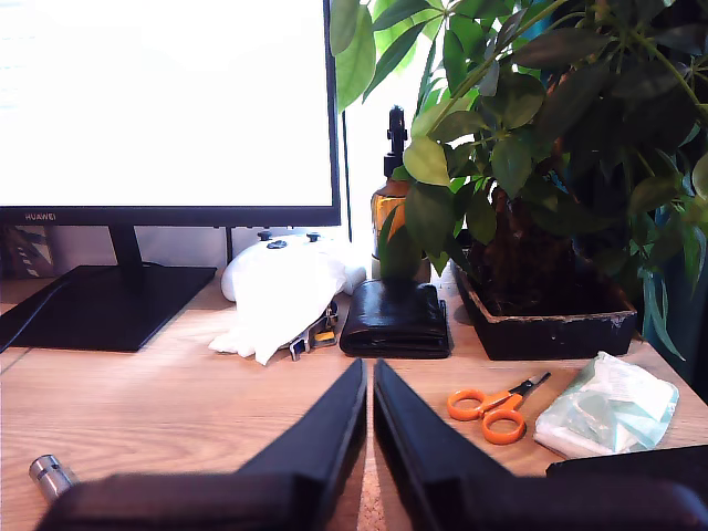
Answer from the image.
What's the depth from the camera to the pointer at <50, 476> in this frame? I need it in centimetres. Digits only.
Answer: 30.9
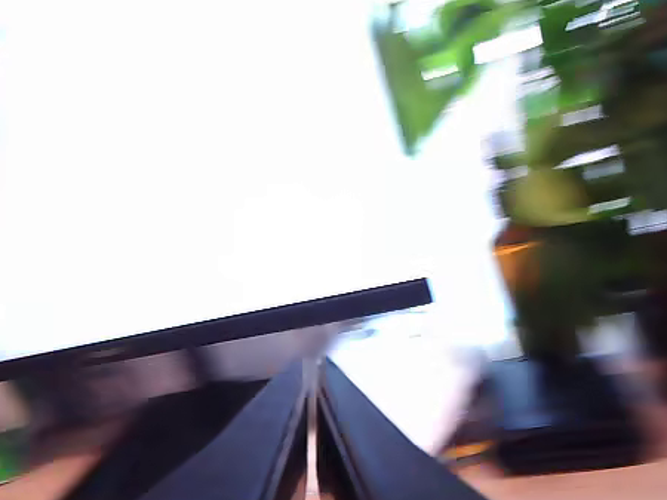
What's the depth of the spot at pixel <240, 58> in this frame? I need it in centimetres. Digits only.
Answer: 43.8
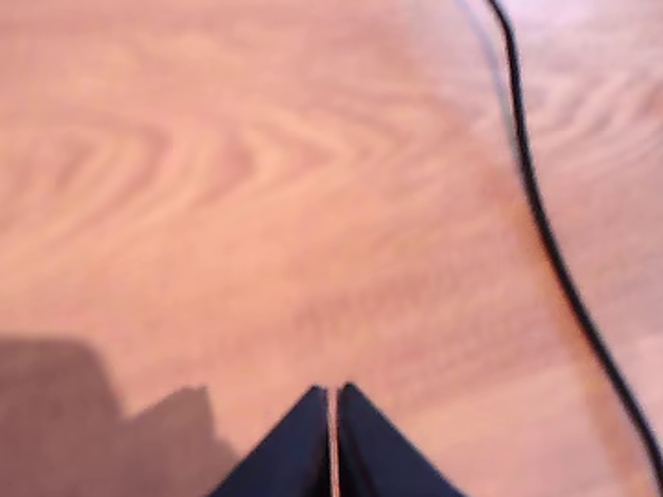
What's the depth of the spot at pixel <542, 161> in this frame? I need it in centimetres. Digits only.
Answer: 33.6
